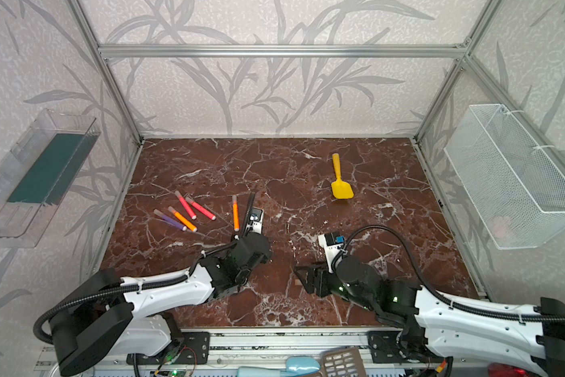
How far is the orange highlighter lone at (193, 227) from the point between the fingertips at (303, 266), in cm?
38.6
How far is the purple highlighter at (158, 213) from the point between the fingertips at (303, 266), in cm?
52.1
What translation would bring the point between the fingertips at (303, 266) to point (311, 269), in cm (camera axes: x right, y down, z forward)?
0.7, -2.4, -9.2
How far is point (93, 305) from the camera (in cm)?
47.7
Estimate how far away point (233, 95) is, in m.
1.13
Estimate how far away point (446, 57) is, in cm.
99.9
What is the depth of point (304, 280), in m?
0.73
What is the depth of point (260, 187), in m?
1.08
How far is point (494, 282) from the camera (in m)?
0.89
